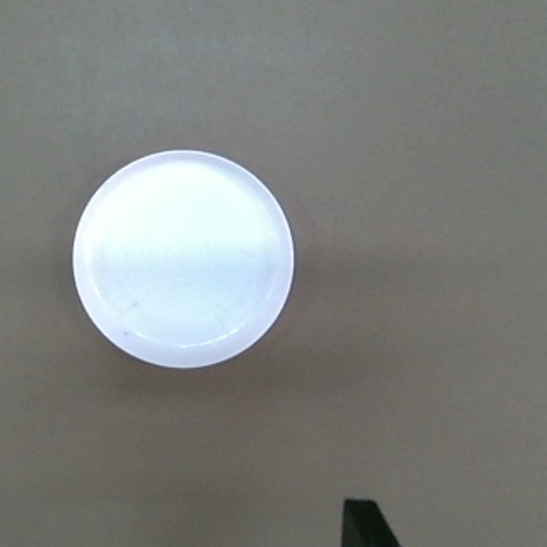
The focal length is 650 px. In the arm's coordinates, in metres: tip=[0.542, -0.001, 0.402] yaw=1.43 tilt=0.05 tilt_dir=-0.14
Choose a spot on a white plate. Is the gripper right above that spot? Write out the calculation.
White plate: at (183, 245)
Spot straight below the gripper: (183, 270)
Error right in the picture ≈ 0.001 m
Error up in the picture ≈ 0.021 m
Picture right, in the arm's axes = (cos(yaw), sin(yaw)) = (cos(1.43), sin(1.43)) = (0.140, 0.990)
Picture up, in the arm's axes = (-sin(yaw), cos(yaw)) = (-0.990, 0.140)
Move = error right * picture right + error up * picture up = 0.001 * (0.140, 0.990) + 0.021 * (-0.990, 0.140) = (-0.021, 0.004) m
Target = tip + move = (0.542, -0.001) + (-0.021, 0.004) = (0.521, 0.003) m
Length of the move = sqrt((-0.021)^2 + 0.004^2) = 0.021 m
Lined up (within 0.02 m)? 0.021 >= 0.02, so no
